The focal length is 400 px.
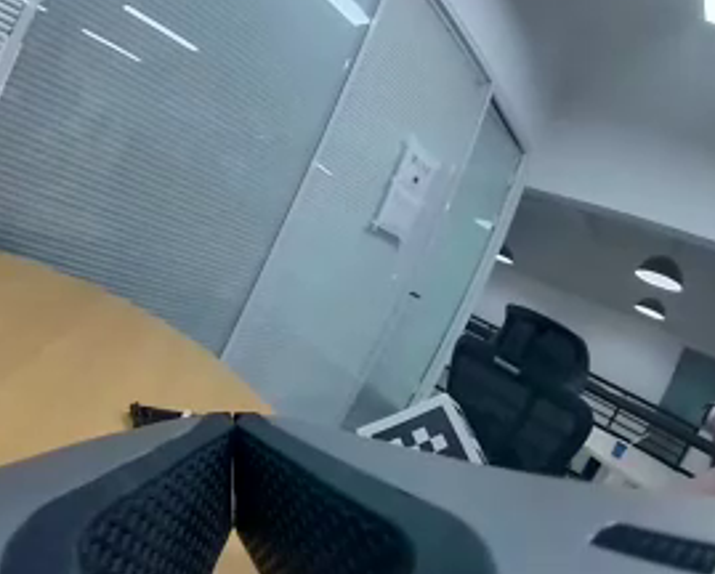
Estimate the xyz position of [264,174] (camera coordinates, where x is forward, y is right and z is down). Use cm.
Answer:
(136.8, -32.1, -40.2)

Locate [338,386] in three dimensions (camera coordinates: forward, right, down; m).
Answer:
(2.309, -0.093, 0.561)

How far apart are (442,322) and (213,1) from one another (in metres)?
2.512

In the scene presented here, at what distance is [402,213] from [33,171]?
5.560ft

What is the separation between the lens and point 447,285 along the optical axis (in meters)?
2.807

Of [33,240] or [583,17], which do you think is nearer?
[33,240]

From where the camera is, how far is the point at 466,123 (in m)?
2.252

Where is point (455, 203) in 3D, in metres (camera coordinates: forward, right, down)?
(2.474, 0.605, -0.491)

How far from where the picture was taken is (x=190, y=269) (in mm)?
1299

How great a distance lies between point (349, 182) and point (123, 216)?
0.979m

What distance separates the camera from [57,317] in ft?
2.095

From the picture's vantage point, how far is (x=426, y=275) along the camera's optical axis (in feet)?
8.297

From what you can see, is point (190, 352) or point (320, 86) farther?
point (320, 86)

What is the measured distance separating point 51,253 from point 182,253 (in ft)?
1.423

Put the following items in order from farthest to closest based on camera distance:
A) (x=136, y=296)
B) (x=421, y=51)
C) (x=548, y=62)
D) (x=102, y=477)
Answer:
(x=548, y=62) > (x=421, y=51) > (x=136, y=296) > (x=102, y=477)

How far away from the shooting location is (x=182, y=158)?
43.74 inches

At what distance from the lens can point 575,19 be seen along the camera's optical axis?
2586mm

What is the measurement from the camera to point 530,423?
1.134m

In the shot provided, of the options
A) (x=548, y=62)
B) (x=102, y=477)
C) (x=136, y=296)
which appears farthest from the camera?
(x=548, y=62)

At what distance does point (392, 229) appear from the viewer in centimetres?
208.1

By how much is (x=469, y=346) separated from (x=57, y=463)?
133.9 cm

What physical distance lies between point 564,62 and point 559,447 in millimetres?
3154

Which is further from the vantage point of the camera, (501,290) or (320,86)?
(501,290)
